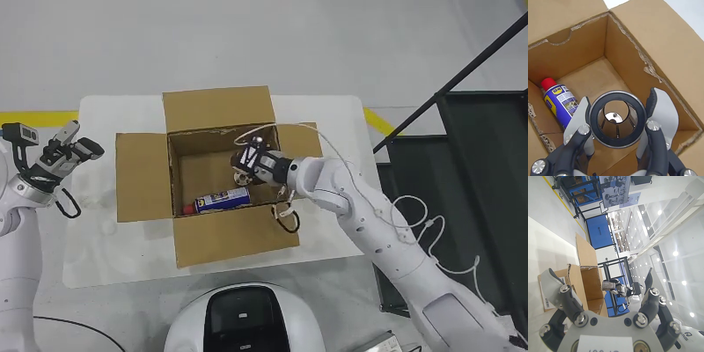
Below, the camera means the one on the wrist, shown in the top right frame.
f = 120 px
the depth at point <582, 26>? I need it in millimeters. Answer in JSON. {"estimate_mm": 261}
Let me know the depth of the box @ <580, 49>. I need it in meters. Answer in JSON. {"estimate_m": 0.316}
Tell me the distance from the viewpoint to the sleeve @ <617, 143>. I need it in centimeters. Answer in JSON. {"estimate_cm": 9.5}
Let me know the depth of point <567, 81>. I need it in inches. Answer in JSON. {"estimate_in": 14.4}
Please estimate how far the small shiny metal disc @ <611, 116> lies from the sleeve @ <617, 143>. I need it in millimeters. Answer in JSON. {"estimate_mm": 241}
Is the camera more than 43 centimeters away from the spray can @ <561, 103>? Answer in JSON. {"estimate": false}
